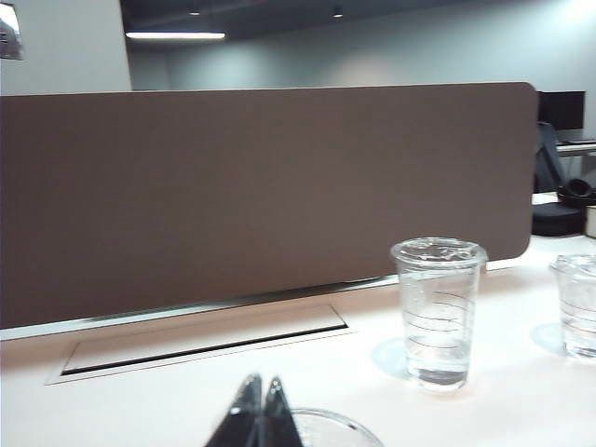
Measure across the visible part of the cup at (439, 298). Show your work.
Physical size ≈ 16.7 cm
Endpoints: (439, 237), (439, 390)
Size in pixels = 390 - 237 = 153 px
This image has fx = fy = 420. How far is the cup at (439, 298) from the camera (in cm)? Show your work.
Depth = focal length · physical size / size in pixels = 420 · 16.7 / 153 = 45.8 cm
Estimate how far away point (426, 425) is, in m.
0.405
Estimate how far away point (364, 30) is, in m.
4.357
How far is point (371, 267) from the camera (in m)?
0.756
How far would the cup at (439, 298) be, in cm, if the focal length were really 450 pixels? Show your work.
Depth = focal length · physical size / size in pixels = 450 · 16.7 / 153 = 49.1 cm
